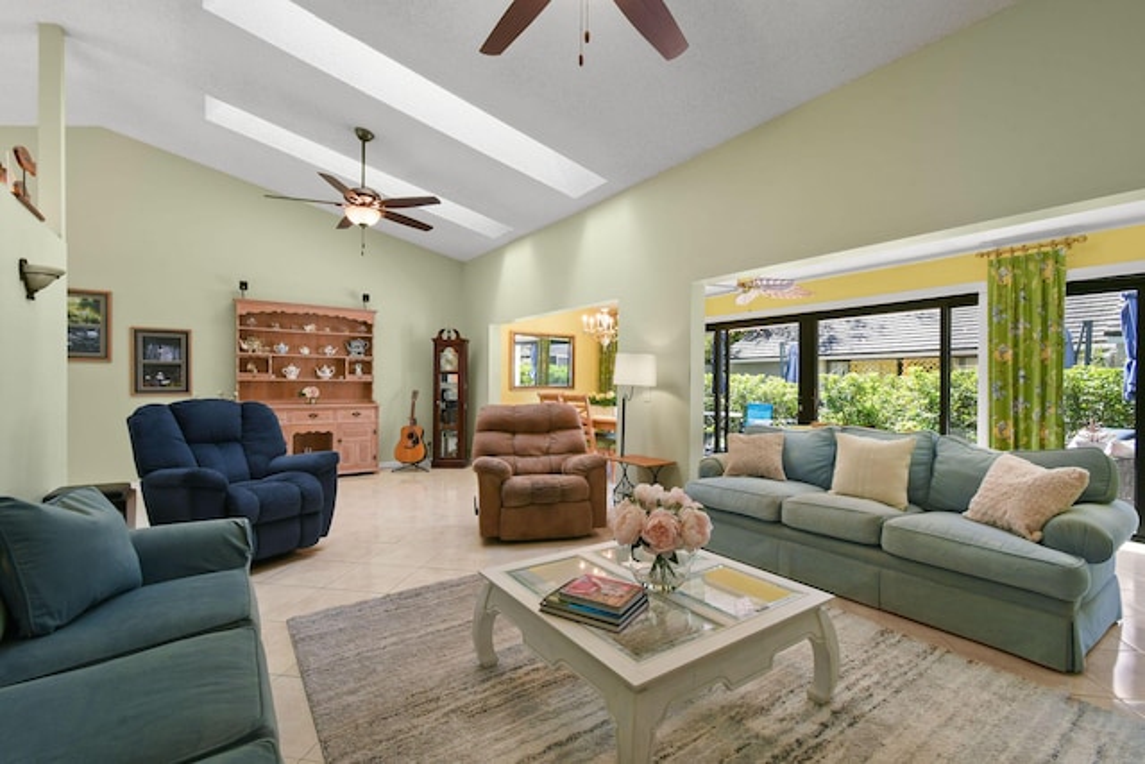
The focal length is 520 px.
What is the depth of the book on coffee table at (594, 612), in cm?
173.6
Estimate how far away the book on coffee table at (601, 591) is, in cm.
179.5
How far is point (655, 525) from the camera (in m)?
1.884
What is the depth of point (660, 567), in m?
1.950
